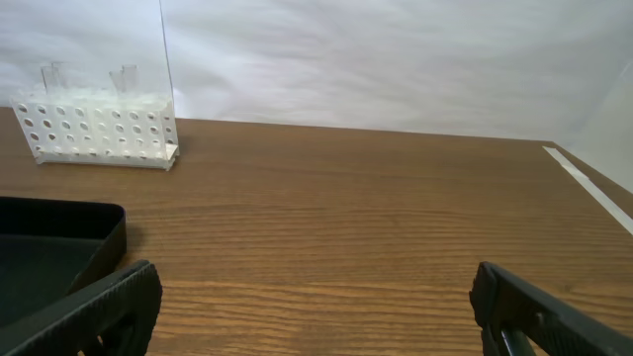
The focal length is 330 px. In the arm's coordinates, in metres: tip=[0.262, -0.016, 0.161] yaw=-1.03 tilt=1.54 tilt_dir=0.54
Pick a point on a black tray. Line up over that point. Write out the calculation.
Black tray: pixel (62, 236)
Going straight down, the gripper lands: below the image
Error right in the image ≈ -0.255 m
Error up in the image ≈ 0.187 m
Image right, in the arm's axes = (cos(yaw), sin(yaw)) = (cos(-1.03), sin(-1.03)) = (0.515, -0.857)
Image up, in the arm's axes = (-sin(yaw), cos(yaw)) = (0.857, 0.515)
Move = error right * image right + error up * image up = -0.255 * (0.515, -0.857) + 0.187 * (0.857, 0.515) = (0.029, 0.315) m
Goal = tip + move = (0.262, -0.016) + (0.029, 0.315) = (0.291, 0.299) m
Distance to move = sqrt(0.029^2 + 0.315^2) = 0.316 m
Lined up before moving (within 0.02 m)? 0.316 >= 0.02, so no
